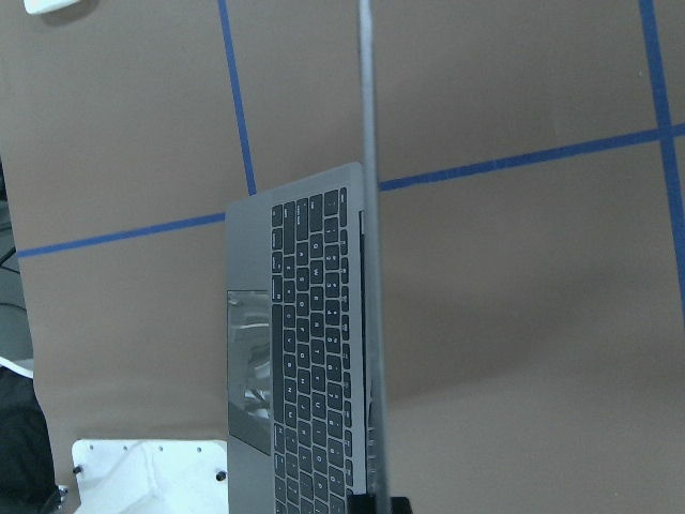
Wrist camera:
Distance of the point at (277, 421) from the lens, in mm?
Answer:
385
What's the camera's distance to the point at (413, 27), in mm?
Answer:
474
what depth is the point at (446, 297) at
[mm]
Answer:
481
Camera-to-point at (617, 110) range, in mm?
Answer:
414
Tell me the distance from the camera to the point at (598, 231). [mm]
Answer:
427
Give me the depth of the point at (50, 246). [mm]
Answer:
677
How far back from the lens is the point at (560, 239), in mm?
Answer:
439
